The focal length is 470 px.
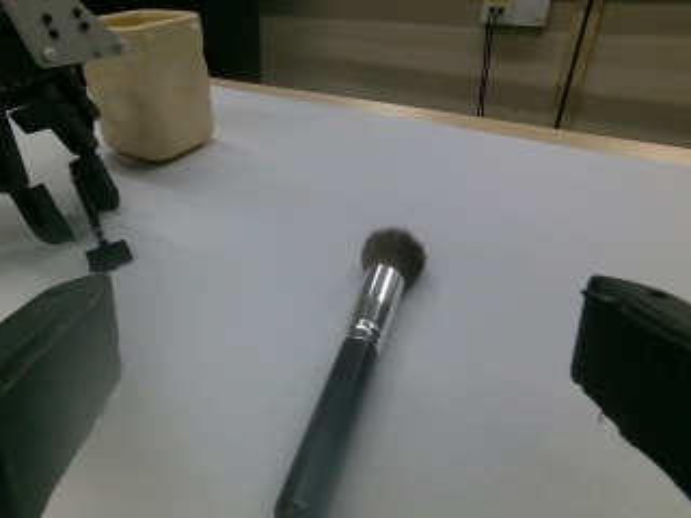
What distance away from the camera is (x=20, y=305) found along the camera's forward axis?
0.779 ft

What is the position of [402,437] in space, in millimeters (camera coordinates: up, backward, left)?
(-68, -181, -21)

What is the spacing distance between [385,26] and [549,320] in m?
1.465

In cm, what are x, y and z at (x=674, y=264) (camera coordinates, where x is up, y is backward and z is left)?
(-0.3, -27.2, -17.8)

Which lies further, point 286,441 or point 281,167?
point 281,167

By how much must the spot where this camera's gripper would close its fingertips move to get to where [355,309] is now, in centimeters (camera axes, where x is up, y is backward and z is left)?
(-1.7, -10.8, -0.6)

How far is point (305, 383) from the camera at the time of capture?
20.1 centimetres

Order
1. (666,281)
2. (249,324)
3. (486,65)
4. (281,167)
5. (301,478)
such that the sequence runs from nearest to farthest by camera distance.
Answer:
(301,478) → (249,324) → (666,281) → (281,167) → (486,65)

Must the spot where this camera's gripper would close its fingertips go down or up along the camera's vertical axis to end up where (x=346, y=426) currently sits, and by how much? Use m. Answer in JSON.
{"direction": "down", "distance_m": 0.055}

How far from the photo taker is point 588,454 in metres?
0.177

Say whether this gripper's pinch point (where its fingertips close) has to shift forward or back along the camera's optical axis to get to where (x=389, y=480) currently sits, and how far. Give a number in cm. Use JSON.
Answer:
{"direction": "forward", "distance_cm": 5.5}

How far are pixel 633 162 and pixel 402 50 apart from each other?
4.150 ft

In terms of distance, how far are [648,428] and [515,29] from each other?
4.866ft

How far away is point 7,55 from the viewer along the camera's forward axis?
227mm

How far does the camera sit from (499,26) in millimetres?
1349

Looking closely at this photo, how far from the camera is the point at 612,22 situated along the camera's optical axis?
125.6cm

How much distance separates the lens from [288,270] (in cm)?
26.6

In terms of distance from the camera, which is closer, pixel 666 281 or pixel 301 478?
pixel 301 478

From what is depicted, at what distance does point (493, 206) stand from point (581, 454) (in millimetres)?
184

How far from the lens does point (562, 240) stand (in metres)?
0.291

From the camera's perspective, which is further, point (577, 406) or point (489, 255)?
point (489, 255)

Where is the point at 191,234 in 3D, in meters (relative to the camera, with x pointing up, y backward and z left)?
(0.016, -0.297, 0.101)

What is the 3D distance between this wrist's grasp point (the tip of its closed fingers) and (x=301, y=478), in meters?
0.078

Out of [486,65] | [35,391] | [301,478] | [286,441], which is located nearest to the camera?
[35,391]

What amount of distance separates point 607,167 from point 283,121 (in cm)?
28.7

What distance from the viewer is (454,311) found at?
0.786 feet

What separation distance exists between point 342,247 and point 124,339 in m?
0.133
